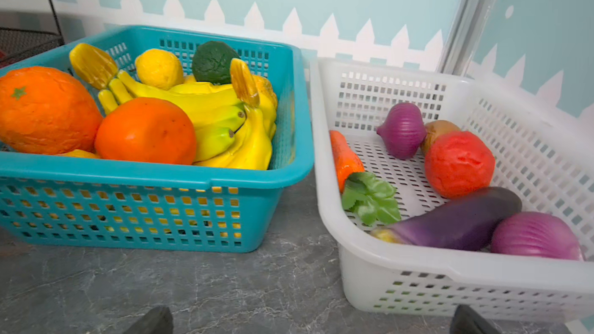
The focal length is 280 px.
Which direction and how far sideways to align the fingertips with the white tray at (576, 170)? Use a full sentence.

Lining my fingers up with the white tray at (576, 170) takes a sideways move of 10.1 inches to the right.

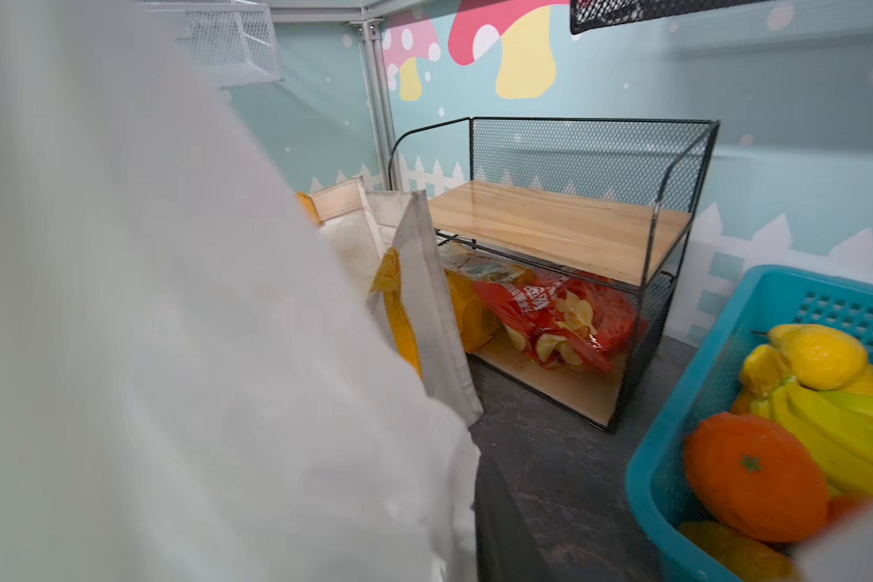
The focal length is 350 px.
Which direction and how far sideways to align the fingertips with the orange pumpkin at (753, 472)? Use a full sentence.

Lining my fingers up with the orange pumpkin at (753, 472) takes a sideways move of 7.3 inches to the right.

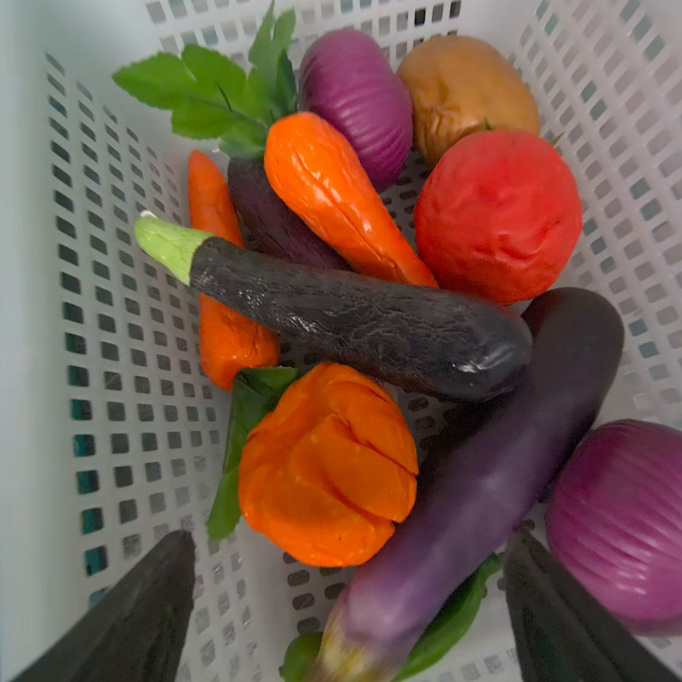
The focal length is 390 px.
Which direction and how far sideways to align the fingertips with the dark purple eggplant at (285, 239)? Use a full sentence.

Lining my fingers up with the dark purple eggplant at (285, 239) takes a sideways move of 1.1 inches to the left.

